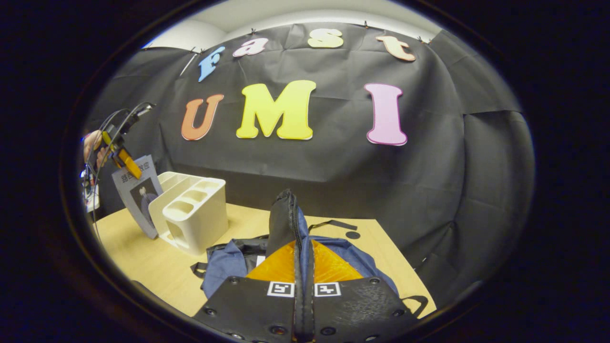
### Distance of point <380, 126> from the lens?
47.5cm

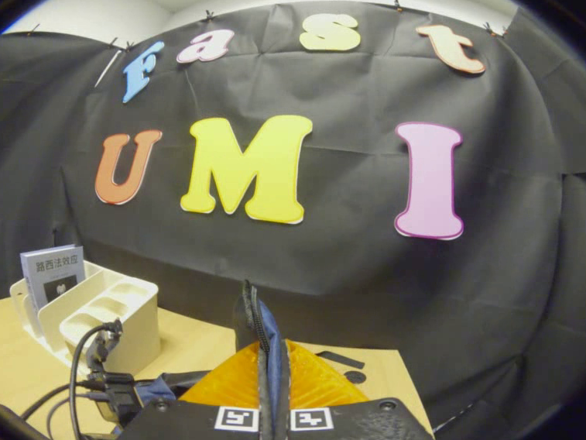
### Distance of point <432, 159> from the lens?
48.3cm

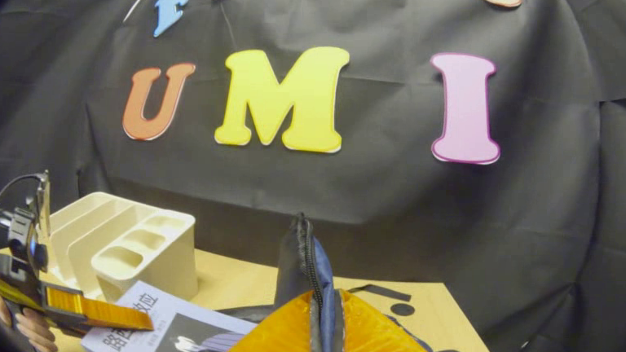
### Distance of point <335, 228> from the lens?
61.5cm

